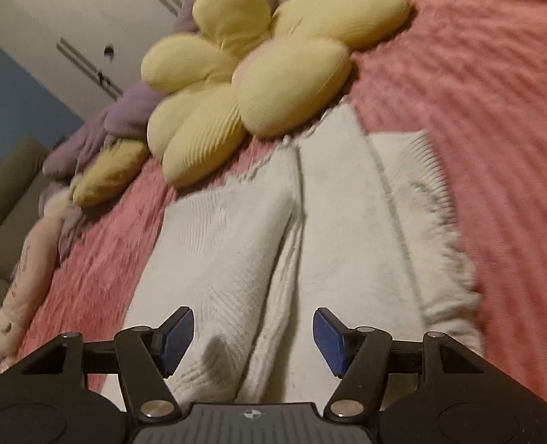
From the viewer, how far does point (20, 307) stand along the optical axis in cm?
66.8

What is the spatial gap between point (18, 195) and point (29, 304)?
3.317 feet

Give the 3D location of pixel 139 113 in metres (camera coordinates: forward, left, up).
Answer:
(0.664, 0.302, 0.253)

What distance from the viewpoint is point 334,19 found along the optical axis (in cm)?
33.2

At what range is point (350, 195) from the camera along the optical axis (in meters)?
0.20

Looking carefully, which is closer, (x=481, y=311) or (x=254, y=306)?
(x=481, y=311)

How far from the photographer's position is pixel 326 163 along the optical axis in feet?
0.77

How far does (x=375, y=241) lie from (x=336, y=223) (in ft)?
0.10

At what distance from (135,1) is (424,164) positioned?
212.9cm

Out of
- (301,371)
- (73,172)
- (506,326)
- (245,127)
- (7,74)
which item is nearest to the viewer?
(506,326)

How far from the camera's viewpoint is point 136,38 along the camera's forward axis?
171.5 cm

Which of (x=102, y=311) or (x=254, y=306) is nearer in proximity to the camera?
(x=254, y=306)

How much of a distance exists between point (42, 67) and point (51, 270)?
200.1 cm

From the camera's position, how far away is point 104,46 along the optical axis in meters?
1.73

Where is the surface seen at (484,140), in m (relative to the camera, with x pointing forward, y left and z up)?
(0.161, -0.129, 0.051)

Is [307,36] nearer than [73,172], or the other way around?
[307,36]

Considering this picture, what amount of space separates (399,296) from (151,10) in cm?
214.3

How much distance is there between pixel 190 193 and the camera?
42.5 centimetres

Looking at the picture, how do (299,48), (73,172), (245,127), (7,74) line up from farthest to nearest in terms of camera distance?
(7,74), (73,172), (245,127), (299,48)

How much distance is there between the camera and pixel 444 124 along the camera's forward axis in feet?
0.62

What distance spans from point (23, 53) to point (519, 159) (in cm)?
284.0

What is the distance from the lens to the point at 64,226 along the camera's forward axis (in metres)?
0.84

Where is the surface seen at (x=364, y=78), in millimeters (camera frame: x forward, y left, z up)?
(291, -93, 144)
